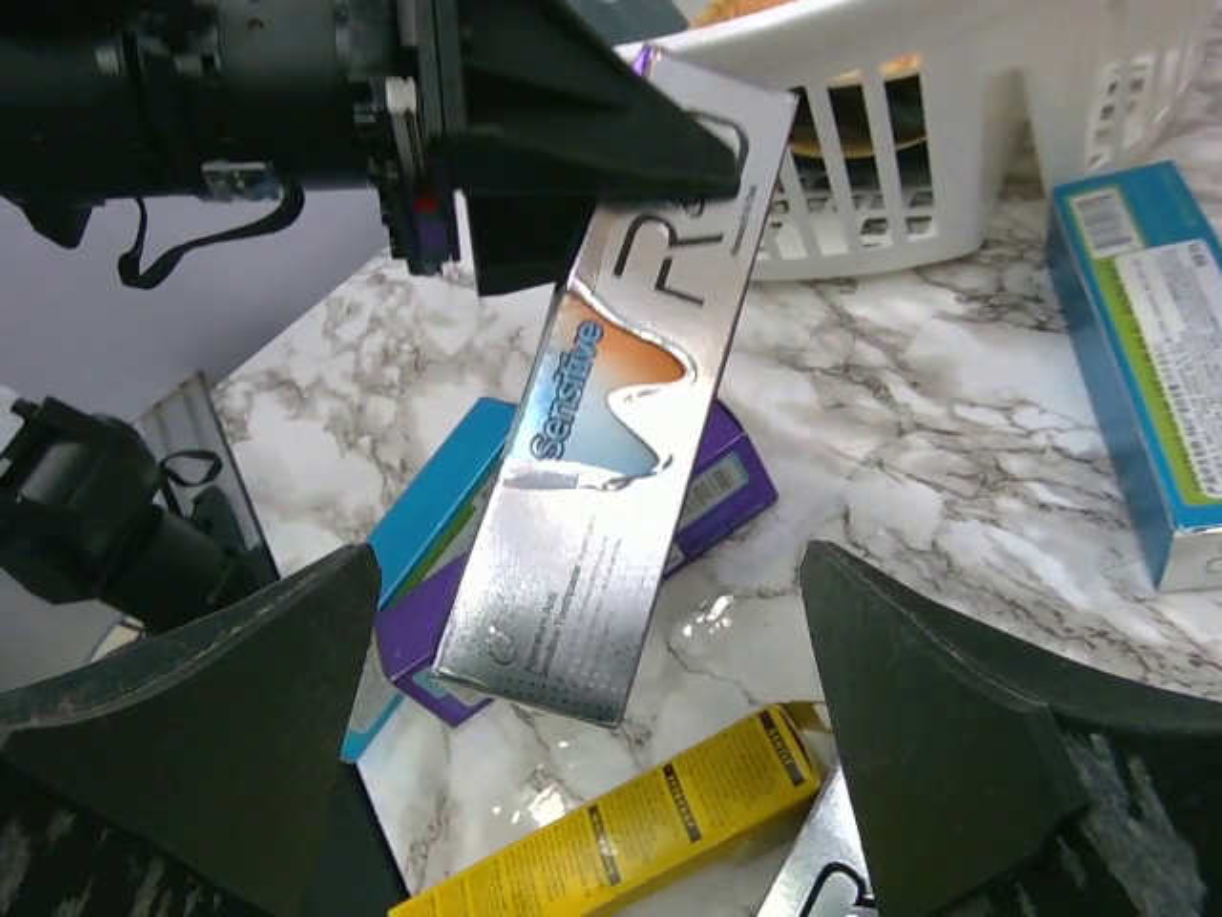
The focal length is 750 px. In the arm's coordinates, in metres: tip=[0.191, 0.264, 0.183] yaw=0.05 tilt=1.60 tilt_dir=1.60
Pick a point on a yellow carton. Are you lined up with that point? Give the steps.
Yellow carton: pixel (749, 774)
Where the gripper would land, going straight down: (761, 776)
Gap right in the image ≈ -0.004 m
Gap up in the image ≈ 0.001 m
Image right, in the arm's axes = (cos(yaw), sin(yaw)) = (cos(0.05), sin(0.05)) = (0.999, 0.050)
Image up, in the arm's axes = (-sin(yaw), cos(yaw)) = (-0.050, 0.999)
Move = gap right · image right + gap up · image up = -0.004 · (0.999, 0.050) + 0.001 · (-0.050, 0.999) = (-0.004, 0.001) m
New position = tip + move = (0.191, 0.264) + (-0.004, 0.001) = (0.187, 0.265) m
Length of the move = √((-0.004)² + 0.001²) = 0.004 m
Lined up (within 0.02 m)? 0.004 < 0.02, so yes
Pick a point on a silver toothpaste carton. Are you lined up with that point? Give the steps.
Silver toothpaste carton: pixel (554, 606)
Where the gripper would land, going straight down: (761, 776)
Gap right in the image ≈ -0.022 m
Gap up in the image ≈ 0.011 m
Image right, in the arm's axes = (cos(yaw), sin(yaw)) = (cos(0.05), sin(0.05)) = (0.999, 0.050)
Image up, in the arm's axes = (-sin(yaw), cos(yaw)) = (-0.050, 0.999)
Move = gap right · image right + gap up · image up = -0.022 · (0.999, 0.050) + 0.011 · (-0.050, 0.999) = (-0.023, 0.010) m
New position = tip + move = (0.191, 0.264) + (-0.023, 0.010) = (0.168, 0.274) m
Length of the move = √((-0.023)² + 0.010²) = 0.025 m
Lined up (within 0.02 m)? 0.025 ≥ 0.02, so no
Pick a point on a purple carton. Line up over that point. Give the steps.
Purple carton: pixel (732, 488)
Where the gripper would land, going straight down: (761, 776)
Gap right in the image ≈ 0.002 m
Gap up in the image ≈ 0.127 m
Image right, in the arm's axes = (cos(yaw), sin(yaw)) = (cos(0.05), sin(0.05)) = (0.999, 0.050)
Image up, in the arm's axes = (-sin(yaw), cos(yaw)) = (-0.050, 0.999)
Move = gap right · image right + gap up · image up = 0.002 · (0.999, 0.050) + 0.127 · (-0.050, 0.999) = (-0.004, 0.127) m
New position = tip + move = (0.191, 0.264) + (-0.004, 0.127) = (0.187, 0.391) m
Length of the move = √((-0.004)² + 0.127²) = 0.127 m
Lined up to begin with (within 0.02 m)? 0.127 ≥ 0.02, so no
